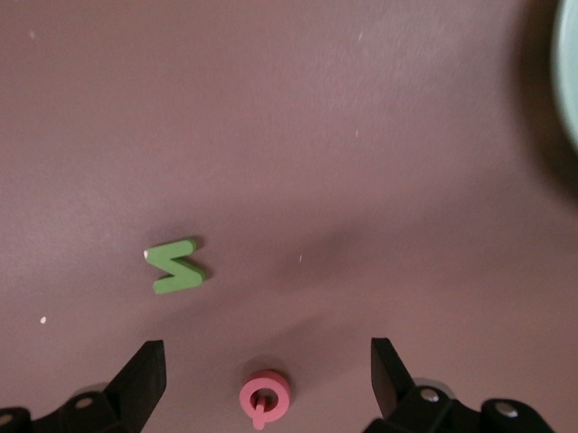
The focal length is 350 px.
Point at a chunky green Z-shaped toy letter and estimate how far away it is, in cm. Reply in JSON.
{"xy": [185, 275], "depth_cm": 21.3}
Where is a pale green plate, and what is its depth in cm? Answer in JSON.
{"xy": [561, 60], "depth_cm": 16.4}
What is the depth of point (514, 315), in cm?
21.5
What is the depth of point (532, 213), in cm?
20.3
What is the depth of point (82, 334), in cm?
23.1
